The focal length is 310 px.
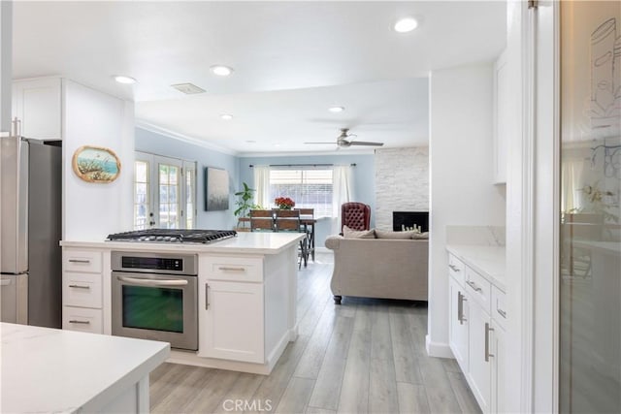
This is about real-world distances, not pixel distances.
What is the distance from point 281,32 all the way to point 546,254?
70.3 inches

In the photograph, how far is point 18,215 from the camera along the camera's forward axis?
7.26 ft

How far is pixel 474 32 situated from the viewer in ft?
6.10

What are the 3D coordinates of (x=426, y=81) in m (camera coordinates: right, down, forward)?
(1.15, -1.24, 3.04)

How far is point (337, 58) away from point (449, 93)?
942 mm

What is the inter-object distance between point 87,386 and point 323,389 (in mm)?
1779

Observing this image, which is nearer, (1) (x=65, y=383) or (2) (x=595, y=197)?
(1) (x=65, y=383)

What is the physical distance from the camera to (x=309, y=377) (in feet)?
7.03

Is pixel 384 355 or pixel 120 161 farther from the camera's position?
pixel 120 161

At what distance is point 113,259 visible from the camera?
2.35 meters

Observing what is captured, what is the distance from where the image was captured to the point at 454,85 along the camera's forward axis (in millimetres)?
2395

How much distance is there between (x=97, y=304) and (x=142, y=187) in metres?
2.60

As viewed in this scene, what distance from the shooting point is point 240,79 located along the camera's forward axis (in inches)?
102

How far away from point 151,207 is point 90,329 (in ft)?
8.63

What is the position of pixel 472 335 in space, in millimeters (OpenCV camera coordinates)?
(957, 765, 1812)

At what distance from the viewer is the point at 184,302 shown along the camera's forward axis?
7.27 feet

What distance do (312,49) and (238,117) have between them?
2506 millimetres

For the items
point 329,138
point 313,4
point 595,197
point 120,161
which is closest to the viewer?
point 595,197

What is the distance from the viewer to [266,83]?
270cm

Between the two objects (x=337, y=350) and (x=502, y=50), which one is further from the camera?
(x=337, y=350)

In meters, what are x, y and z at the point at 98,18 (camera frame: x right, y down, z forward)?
(-1.20, -1.07, 1.74)

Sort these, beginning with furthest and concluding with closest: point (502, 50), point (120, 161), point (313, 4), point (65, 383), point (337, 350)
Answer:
point (120, 161), point (337, 350), point (502, 50), point (313, 4), point (65, 383)

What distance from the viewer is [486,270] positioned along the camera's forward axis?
5.07 ft
